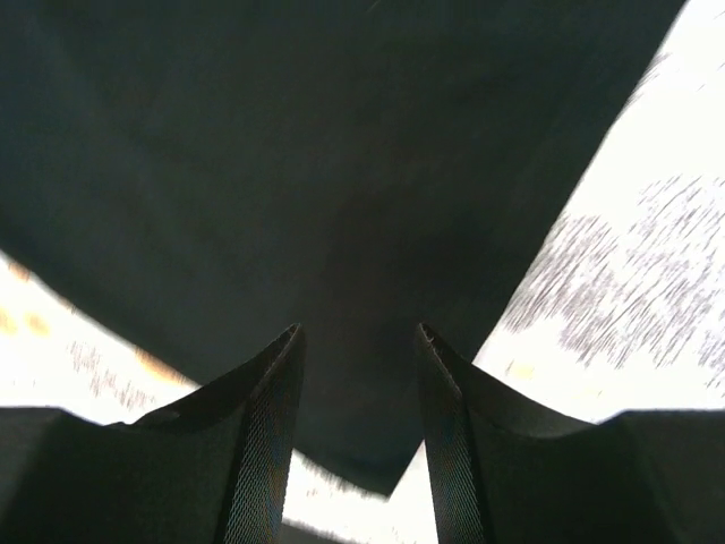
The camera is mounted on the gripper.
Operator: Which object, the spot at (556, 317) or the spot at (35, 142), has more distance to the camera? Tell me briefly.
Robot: The spot at (35, 142) is further away.
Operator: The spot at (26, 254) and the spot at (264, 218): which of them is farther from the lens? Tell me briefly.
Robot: Farther: the spot at (26, 254)
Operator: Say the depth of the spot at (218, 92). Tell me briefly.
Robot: It's about 19.3cm away.
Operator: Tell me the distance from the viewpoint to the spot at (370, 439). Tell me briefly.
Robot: About 24.6cm.
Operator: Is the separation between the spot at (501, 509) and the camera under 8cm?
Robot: yep
